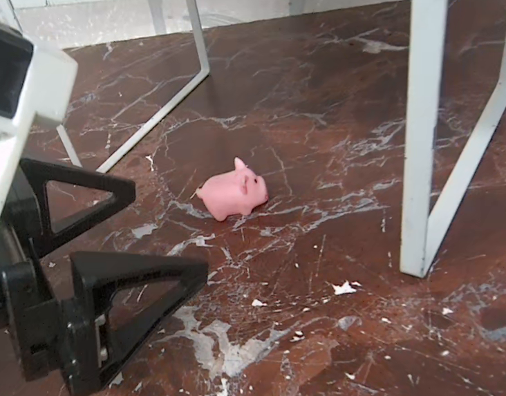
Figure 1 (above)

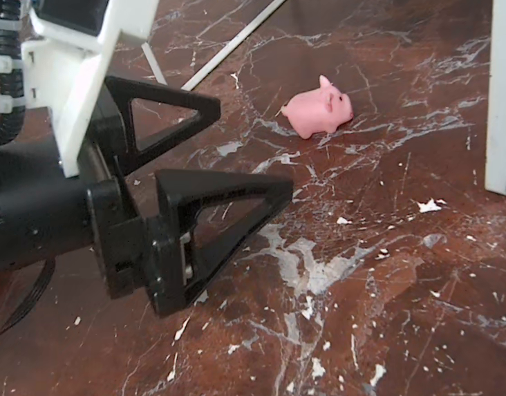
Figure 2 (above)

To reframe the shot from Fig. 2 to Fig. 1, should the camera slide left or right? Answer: right
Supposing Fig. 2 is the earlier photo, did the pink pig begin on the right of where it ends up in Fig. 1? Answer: yes
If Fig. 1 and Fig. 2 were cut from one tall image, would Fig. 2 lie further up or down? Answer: down
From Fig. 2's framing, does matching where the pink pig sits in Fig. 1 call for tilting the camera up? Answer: yes
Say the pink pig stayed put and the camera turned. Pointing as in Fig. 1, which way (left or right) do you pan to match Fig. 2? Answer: left
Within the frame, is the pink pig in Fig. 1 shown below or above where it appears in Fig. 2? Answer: below
